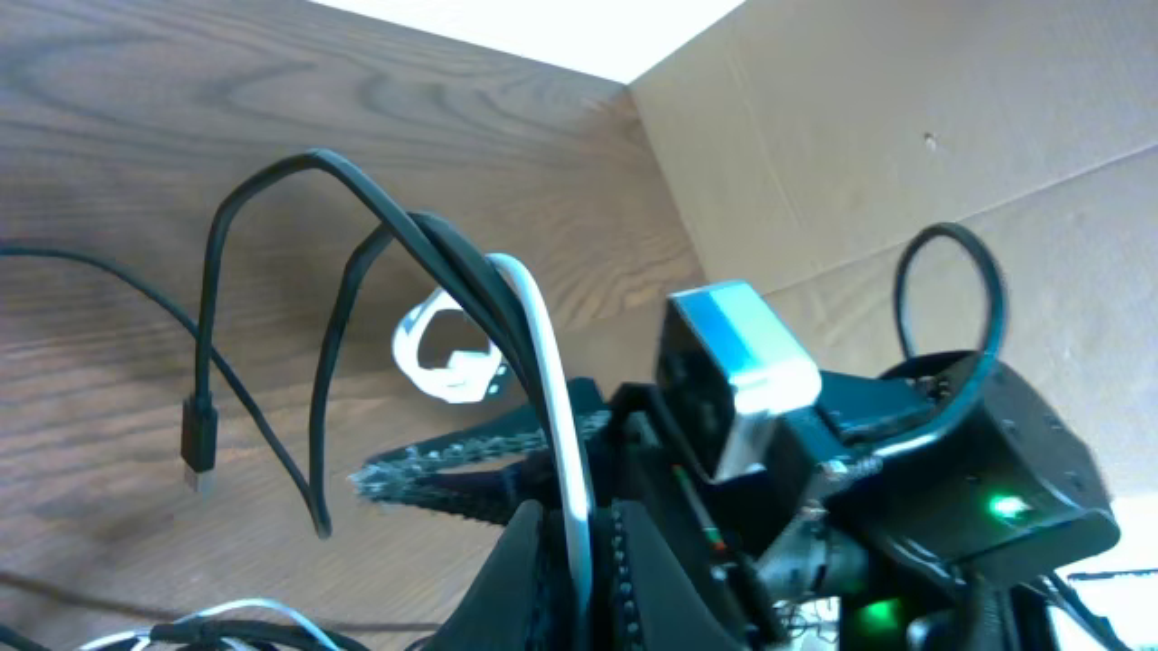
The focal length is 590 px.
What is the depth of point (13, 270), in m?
0.300
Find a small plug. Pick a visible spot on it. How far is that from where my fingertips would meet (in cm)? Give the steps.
Where the fingertips would meet: pixel (577, 534), depth ≈ 9.5 cm
Small plug: pixel (199, 415), depth ≈ 33.7 cm
Ahead = object depth - fingertip depth = 33.7 - 9.5 = 24.2 cm
Right of the fingertips ≈ -22.1 cm
Down from the fingertips ≈ 1.7 cm
Straight-line distance = √(ahead² + right² + down²) = √(24.2² + (-22.1)² + 1.7²) = 32.8 cm
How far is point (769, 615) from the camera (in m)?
0.159
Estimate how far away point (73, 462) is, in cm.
29.4
